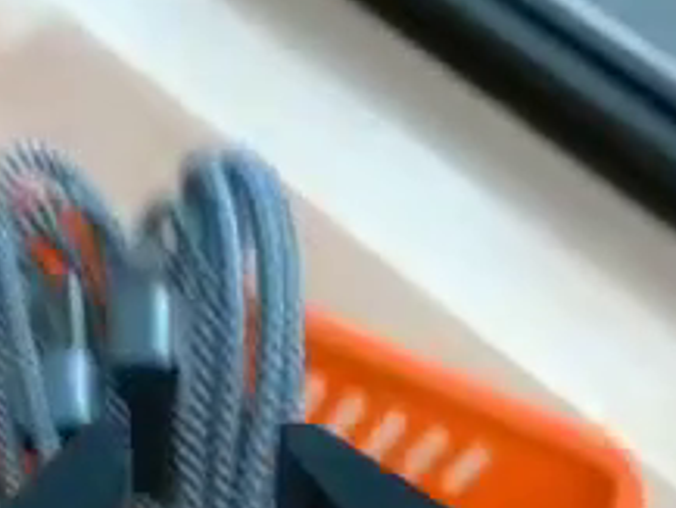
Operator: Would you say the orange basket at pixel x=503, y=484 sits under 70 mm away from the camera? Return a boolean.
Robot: false
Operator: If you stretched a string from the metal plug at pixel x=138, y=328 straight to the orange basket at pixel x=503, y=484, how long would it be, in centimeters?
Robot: 6.9 cm
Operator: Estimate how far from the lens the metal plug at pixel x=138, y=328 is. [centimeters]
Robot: The camera is 12.3 cm from the metal plug at pixel x=138, y=328.
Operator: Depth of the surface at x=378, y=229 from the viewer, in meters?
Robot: 0.229 m.
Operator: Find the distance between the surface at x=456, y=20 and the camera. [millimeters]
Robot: I'd estimate 242 mm.
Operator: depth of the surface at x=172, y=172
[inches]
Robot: I'd say 8.8 in.
